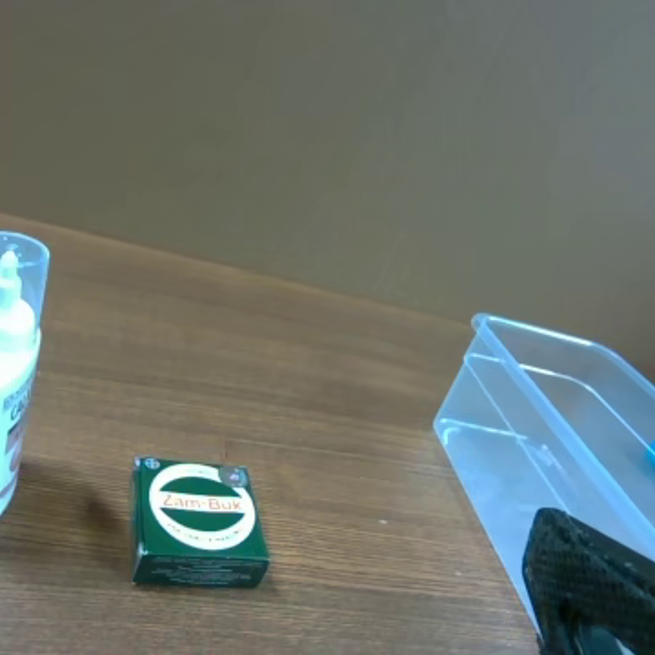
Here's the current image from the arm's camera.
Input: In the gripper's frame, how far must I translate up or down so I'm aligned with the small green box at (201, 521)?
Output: 0.140 m down.
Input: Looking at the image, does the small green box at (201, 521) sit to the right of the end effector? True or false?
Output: False.
